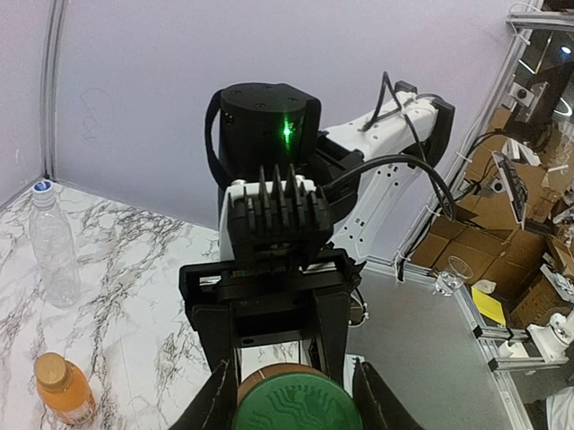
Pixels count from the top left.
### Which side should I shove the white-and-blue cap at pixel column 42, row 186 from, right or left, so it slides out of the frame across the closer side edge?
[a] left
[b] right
b

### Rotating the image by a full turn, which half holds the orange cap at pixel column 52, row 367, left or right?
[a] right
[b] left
b

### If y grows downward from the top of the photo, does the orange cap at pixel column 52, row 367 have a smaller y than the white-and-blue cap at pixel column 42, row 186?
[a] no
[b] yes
a

